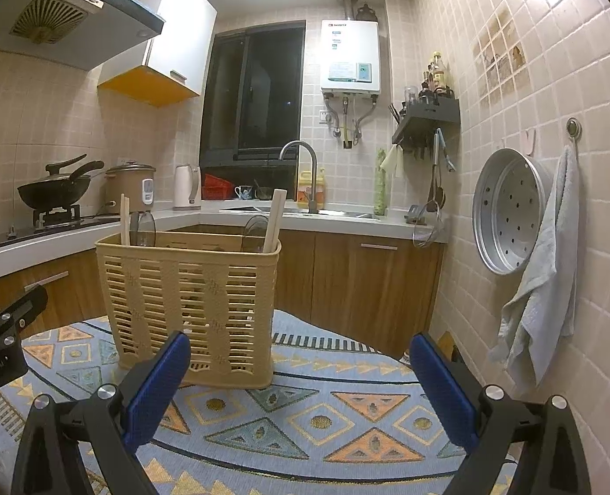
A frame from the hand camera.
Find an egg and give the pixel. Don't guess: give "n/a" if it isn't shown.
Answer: n/a
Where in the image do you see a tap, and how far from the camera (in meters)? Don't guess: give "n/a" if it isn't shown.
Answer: x=314, y=178, 1.42 m
